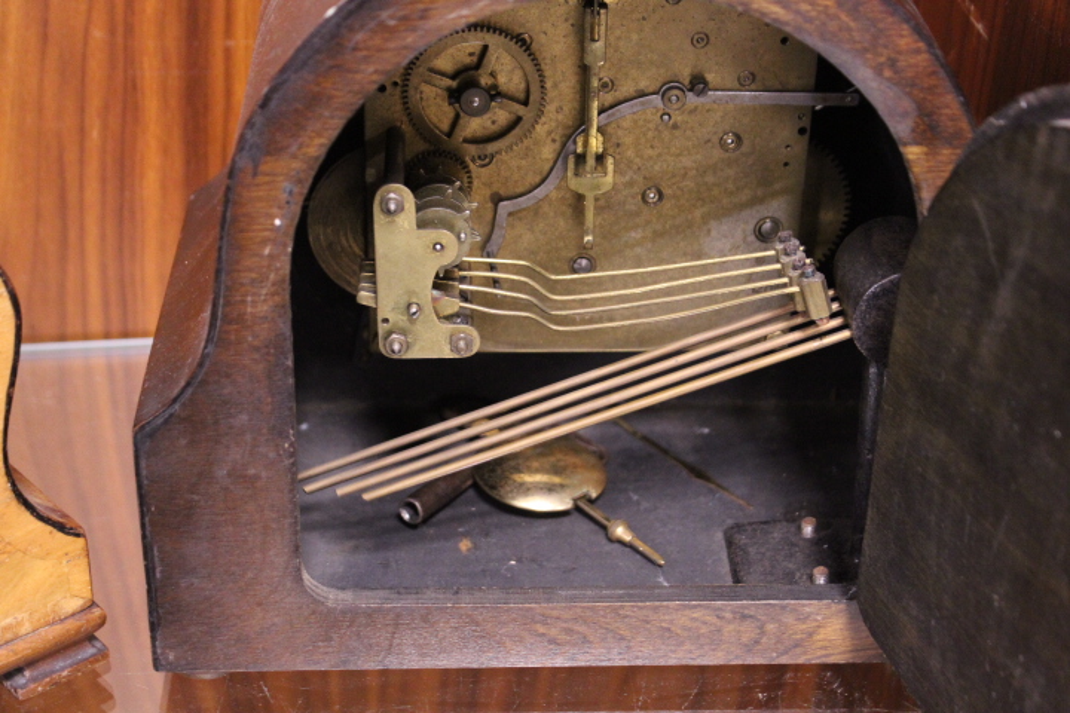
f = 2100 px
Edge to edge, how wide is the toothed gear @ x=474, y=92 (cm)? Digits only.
4.0

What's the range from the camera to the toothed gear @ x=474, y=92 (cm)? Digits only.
58.4

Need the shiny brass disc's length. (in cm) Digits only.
3.8

